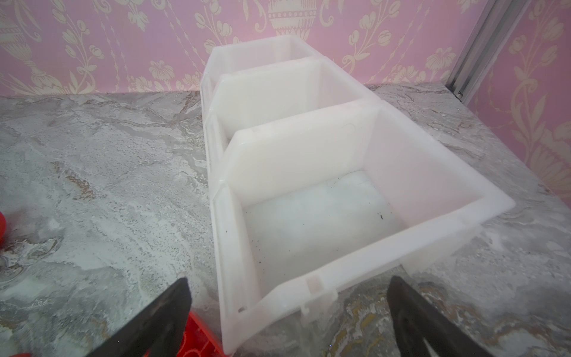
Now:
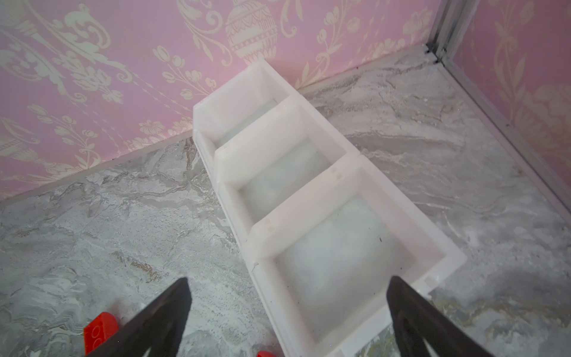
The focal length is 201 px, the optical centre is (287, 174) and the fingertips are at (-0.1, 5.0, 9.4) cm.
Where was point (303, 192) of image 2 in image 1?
[307, 115]
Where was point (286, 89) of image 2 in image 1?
[311, 52]
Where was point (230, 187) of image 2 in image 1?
[222, 127]
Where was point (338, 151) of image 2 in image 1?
[355, 97]
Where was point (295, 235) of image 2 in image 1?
[279, 185]
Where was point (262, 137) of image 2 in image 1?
[274, 81]
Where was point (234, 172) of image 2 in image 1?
[231, 107]
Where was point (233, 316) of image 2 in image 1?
[165, 260]
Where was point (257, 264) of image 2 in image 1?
[223, 187]
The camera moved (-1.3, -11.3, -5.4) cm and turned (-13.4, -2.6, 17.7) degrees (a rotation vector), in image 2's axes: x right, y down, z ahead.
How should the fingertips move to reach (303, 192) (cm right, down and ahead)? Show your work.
Match in image 1: (307, 115)
Lens distortion: small
Corrected for the turn = (307, 115) rotated by (13.4, 2.6, -17.7) degrees = (290, 54)
Disparity in y = 54 - 192 = -138 px
Pixels from centre = 54 - 174 = -120 px
Depth = (focal length · move down - pixels from centre · move ahead) / disparity = (201 · (-11.3) - (-120) · (-5.4)) / (-138) = (-2271.3 - 648) / (-138) = -2919.3 / (-138) = 21.2 cm
Right of the camera = (x - centre x) · depth / focal length = (303 - 287) · 21.2 / 201 = 1.7 cm
Down from the camera = (y - centre y) · depth / focal length = (192 - 174) · 21.2 / 201 = 1.9 cm
Offset = (right, down, depth) - fingertips = (1.7, 1.9, 21.2) - (-0.1, 5.0, 9.4) = (1.8, -3.1, 11.8) cm
Between the fingers? no
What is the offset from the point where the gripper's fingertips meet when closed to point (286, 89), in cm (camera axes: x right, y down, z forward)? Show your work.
Match in image 1: (311, 52)
Lens distortion: small
Corrected for the turn = (311, 52) rotated by (13.4, 2.6, -17.7) degrees = (272, -28)
Disparity in y = -28 - 89 = -117 px
Pixels from centre = -28 - 174 = -202 px
Depth = (focal length · move down - pixels from centre · move ahead) / disparity = (201 · (-11.3) - (-202) · (-5.4)) / (-117) = (-2271.3 - 1090.8) / (-117) = -3362.1 / (-117) = 28.7 cm
Right of the camera ≈ 0.0 cm
Down from the camera ≈ -11.3 cm
Offset = (right, down, depth) - fingertips = (0.0, -11.3, 28.7) - (-0.1, 5.0, 9.4) = (0.1, -16.3, 19.3) cm
Between the fingers? no
